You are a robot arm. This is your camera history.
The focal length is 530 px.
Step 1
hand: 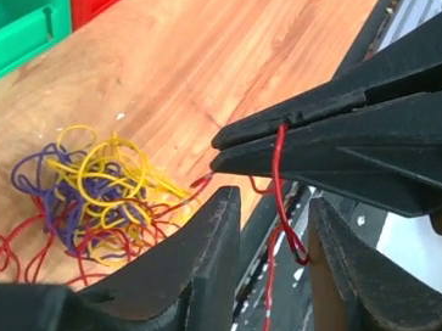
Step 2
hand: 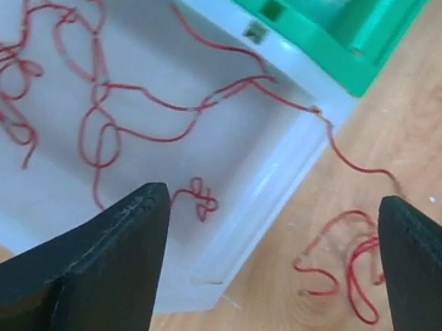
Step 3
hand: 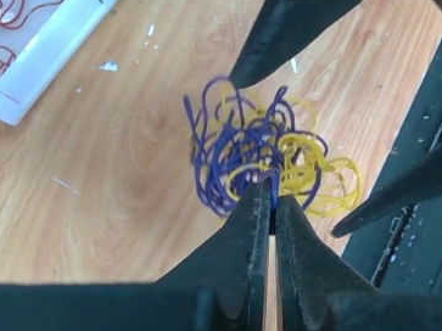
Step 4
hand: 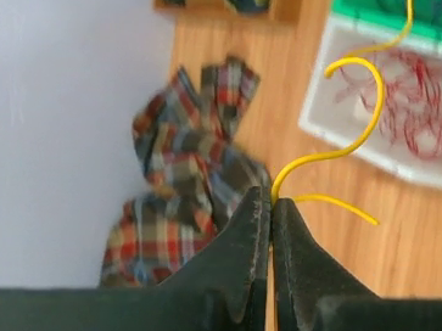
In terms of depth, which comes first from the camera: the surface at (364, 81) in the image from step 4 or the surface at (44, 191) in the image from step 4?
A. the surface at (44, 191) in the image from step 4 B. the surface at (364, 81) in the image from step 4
B
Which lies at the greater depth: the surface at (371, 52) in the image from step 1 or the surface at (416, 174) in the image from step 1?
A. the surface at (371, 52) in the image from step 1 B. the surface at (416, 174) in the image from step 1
A
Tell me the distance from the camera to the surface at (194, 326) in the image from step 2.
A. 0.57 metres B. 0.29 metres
B
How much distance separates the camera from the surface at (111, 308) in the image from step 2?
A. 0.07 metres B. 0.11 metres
B
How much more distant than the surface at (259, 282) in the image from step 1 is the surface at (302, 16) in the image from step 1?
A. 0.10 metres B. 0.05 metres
A
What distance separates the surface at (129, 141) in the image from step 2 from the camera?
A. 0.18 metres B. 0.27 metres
B
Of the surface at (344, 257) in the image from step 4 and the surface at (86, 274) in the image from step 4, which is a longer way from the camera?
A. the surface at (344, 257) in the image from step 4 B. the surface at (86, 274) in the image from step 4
B
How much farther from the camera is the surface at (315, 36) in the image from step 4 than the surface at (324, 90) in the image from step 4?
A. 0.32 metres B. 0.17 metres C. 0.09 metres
C
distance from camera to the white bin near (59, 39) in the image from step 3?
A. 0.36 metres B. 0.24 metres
A
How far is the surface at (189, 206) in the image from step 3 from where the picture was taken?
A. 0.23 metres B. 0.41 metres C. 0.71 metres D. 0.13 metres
B
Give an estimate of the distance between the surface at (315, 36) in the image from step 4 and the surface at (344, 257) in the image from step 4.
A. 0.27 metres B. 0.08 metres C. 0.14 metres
A
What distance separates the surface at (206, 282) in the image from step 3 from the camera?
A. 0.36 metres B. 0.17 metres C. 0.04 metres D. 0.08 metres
D
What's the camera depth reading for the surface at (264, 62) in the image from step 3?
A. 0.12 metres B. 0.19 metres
B
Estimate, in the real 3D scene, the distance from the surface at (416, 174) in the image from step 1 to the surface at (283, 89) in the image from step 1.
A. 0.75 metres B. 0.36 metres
B
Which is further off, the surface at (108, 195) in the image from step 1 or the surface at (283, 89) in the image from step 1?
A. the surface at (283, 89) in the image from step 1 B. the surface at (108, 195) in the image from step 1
A
